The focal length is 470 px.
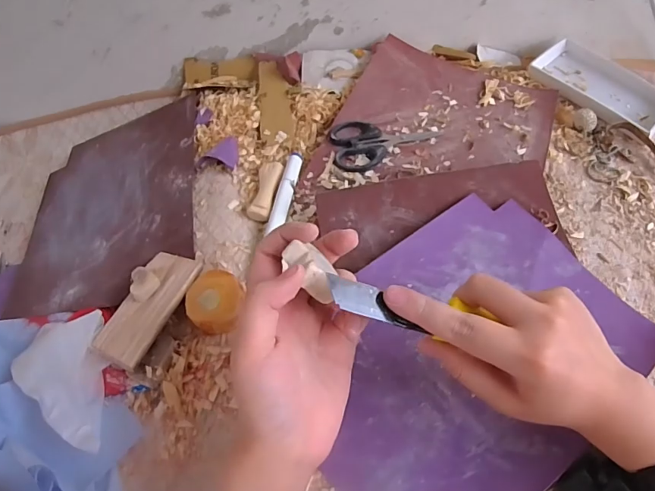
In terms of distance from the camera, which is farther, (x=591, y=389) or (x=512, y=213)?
(x=512, y=213)

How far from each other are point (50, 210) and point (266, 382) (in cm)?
42.5

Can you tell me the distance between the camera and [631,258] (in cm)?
36.8

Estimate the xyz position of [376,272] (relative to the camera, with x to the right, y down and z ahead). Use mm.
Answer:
(41, 22, 388)

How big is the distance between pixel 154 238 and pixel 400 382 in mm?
275

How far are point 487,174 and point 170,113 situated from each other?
1.245 feet

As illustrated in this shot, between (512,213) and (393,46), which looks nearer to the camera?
(512,213)

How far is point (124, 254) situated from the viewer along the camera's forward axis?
44.0 cm

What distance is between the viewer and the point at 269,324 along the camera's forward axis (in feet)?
0.78

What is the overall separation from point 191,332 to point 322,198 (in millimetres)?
168

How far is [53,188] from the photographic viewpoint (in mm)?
520

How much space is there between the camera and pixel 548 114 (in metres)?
0.48

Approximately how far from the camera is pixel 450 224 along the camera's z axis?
1.328ft

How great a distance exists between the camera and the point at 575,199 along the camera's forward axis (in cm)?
41.6

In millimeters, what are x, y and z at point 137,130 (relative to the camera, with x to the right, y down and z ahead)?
(-241, -145, 539)

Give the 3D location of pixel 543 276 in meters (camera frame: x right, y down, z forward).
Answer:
(0.182, 0.025, 0.364)

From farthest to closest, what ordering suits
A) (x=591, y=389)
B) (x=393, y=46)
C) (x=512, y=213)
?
1. (x=393, y=46)
2. (x=512, y=213)
3. (x=591, y=389)

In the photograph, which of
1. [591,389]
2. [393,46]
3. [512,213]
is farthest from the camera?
[393,46]

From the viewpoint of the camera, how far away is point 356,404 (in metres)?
0.33

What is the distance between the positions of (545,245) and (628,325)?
10.6cm

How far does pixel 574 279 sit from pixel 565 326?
0.514 ft

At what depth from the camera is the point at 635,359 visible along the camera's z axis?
285mm
